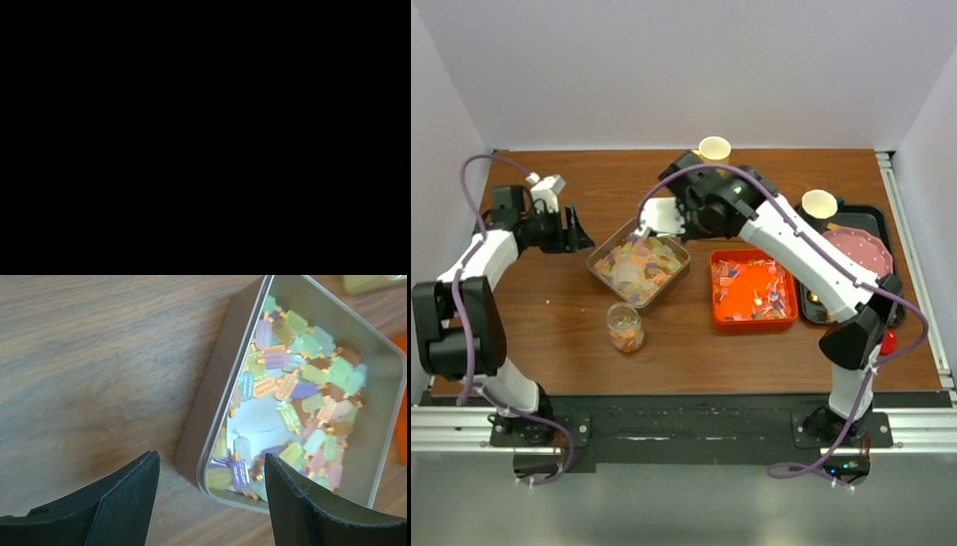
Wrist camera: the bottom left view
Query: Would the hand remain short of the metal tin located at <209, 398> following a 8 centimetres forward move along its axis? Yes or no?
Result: No
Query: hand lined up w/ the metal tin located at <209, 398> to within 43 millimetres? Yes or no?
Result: Yes
